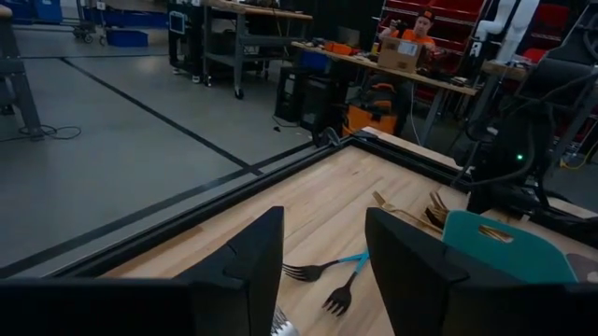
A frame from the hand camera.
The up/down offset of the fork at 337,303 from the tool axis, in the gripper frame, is 22.5 centimetres down.
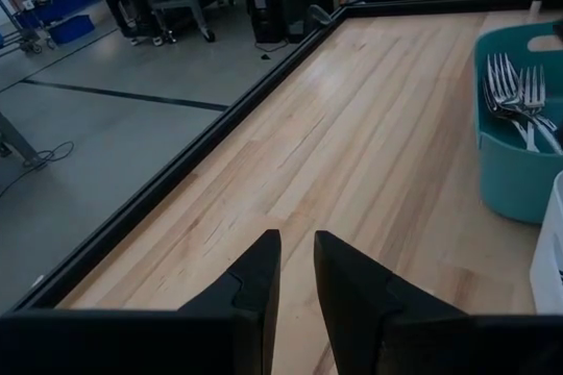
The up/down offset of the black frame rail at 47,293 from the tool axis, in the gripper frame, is 14.2 centimetres down.
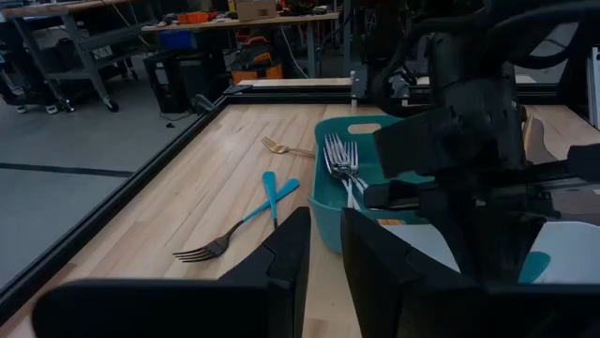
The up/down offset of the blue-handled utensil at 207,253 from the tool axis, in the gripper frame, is 15.5 centimetres down.
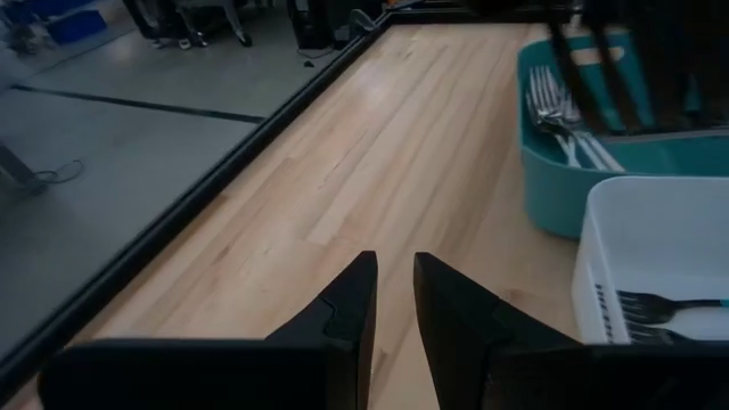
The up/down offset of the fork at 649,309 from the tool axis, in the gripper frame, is 8.7 centimetres down.
